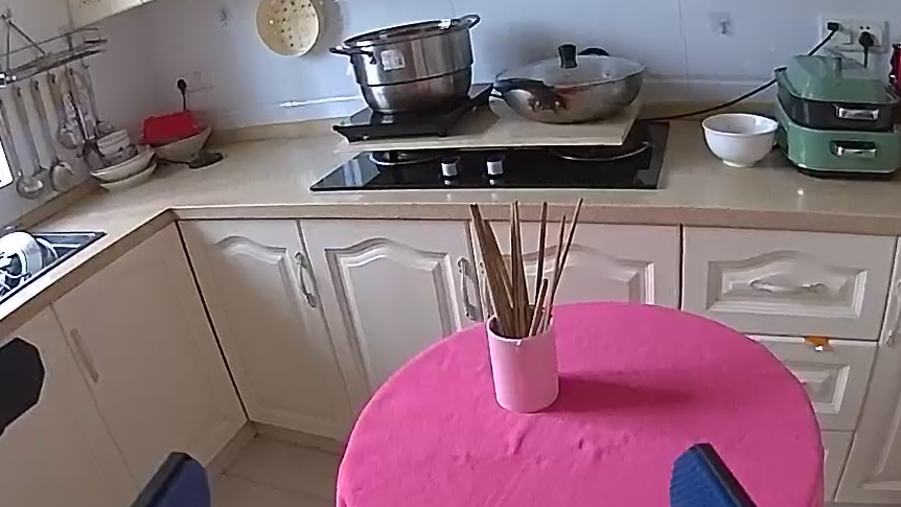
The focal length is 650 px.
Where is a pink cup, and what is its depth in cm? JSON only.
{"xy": [523, 365], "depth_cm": 74.7}
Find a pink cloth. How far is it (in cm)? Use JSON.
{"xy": [573, 504], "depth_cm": 63.0}
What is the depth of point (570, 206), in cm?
112.6
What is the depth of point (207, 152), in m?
1.992
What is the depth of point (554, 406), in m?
0.778
